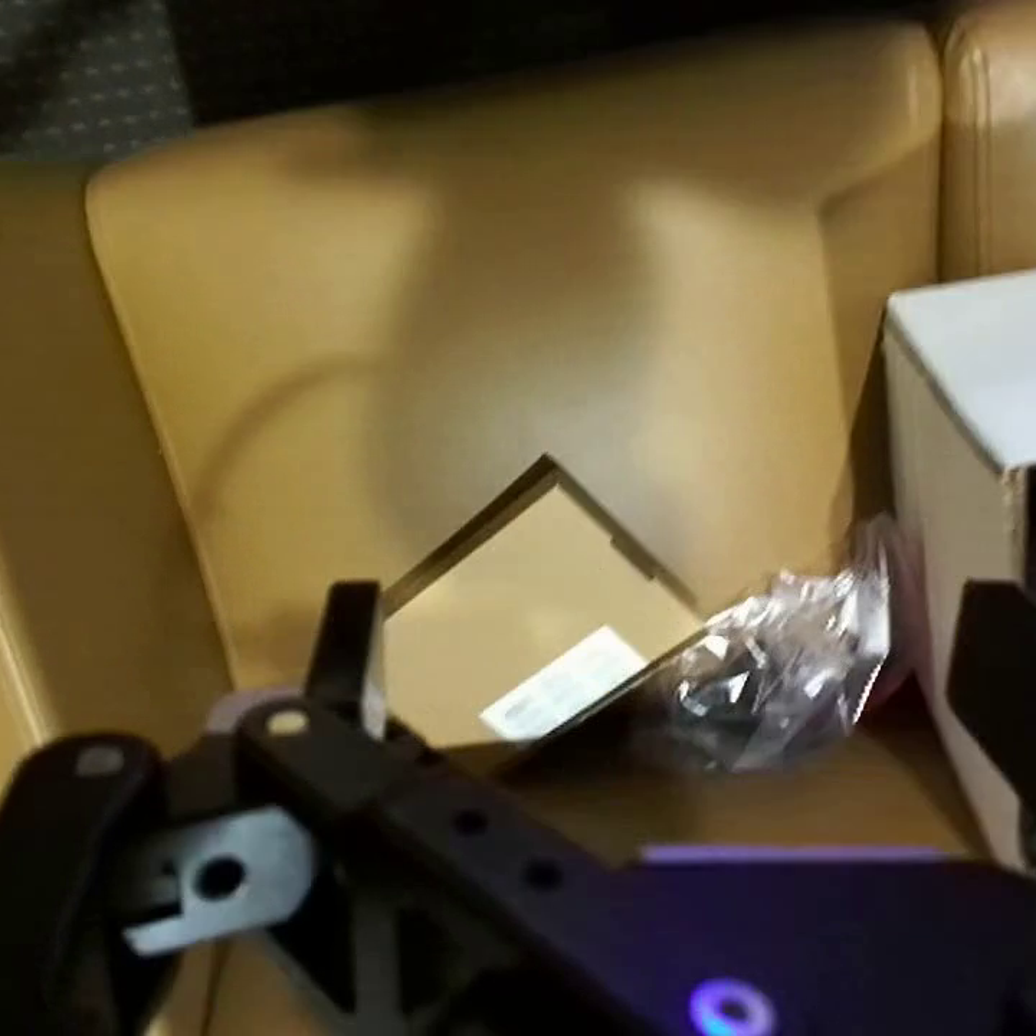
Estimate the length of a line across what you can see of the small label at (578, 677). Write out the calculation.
True size ≈ 12.4 cm
Opposite edges: (499, 734), (627, 643)
Size in the image = √((627 - 499)² + (734 - 643)²) = 157 px
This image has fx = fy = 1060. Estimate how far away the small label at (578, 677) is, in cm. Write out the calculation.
Distance from the camera = focal length × true size / size in the image = 1060 × 12.4 / 157 = 83.7 cm
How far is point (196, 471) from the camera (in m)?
0.788
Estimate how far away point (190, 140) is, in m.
0.739
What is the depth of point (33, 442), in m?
0.600
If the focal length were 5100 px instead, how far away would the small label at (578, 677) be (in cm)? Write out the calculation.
Distance from the camera = focal length × true size / size in the image = 5100 × 12.4 / 157 = 402.8 cm
